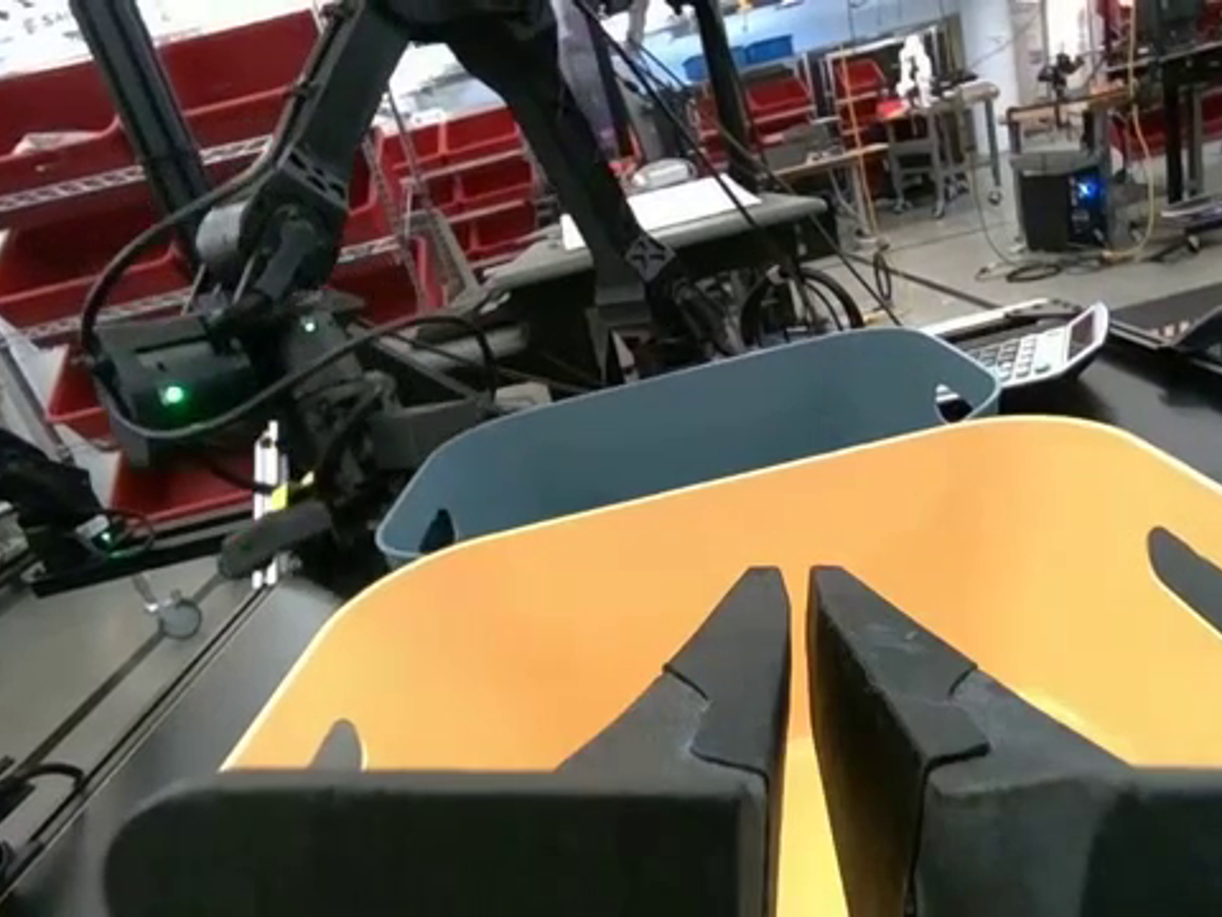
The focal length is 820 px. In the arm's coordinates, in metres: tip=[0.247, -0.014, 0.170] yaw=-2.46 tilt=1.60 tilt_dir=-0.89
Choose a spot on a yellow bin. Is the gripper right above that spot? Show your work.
Yellow bin: at (991, 518)
Spot straight below the gripper: below the picture
Offset right in the picture ~ 0.079 m
Offset up in the picture ~ 0.192 m
Picture right, in the arm's axes = (cos(yaw), sin(yaw)) = (cos(-2.46), sin(-2.46)) = (-0.777, -0.630)
Picture up, in the arm's axes = (-sin(yaw), cos(yaw)) = (0.630, -0.777)
Move = offset right * picture right + offset up * picture up = 0.079 * (-0.777, -0.630) + 0.192 * (0.630, -0.777) = (0.060, -0.199) m
Goal = tip + move = (0.247, -0.014) + (0.060, -0.199) = (0.307, -0.213) m
Distance to move = sqrt(0.060**2 + (-0.199)**2) = 0.208 m
Lined up (within 0.02 m)? 0.208 >= 0.02, so no
